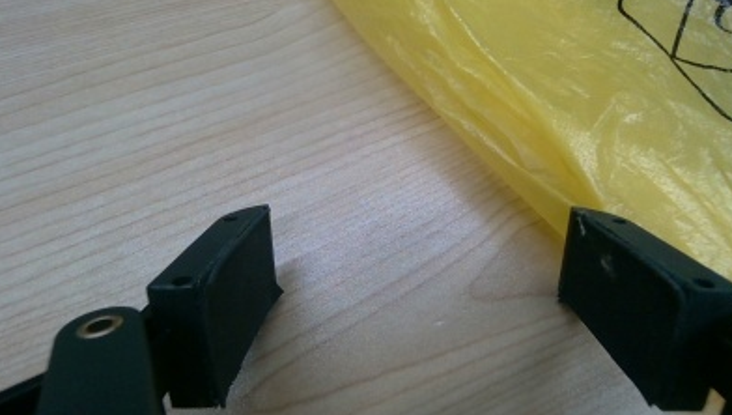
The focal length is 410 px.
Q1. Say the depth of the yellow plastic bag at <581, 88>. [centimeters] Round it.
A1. Estimated at 12 centimeters.

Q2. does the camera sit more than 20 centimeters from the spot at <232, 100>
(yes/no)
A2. No

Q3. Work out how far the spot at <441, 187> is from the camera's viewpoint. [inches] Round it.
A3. It's 5 inches away.

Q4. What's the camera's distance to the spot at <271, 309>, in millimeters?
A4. About 102 millimeters.

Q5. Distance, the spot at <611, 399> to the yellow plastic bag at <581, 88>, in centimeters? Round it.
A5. Roughly 8 centimeters in a straight line.

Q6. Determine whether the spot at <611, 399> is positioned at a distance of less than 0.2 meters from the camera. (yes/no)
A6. Yes

